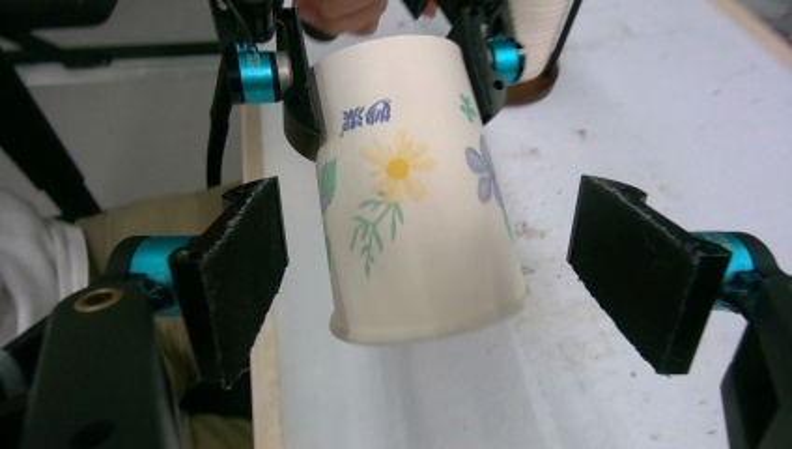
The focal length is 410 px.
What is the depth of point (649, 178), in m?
0.316
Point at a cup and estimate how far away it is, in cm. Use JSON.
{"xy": [426, 279], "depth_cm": 11.5}
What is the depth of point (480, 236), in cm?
12.0
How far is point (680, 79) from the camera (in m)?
0.388
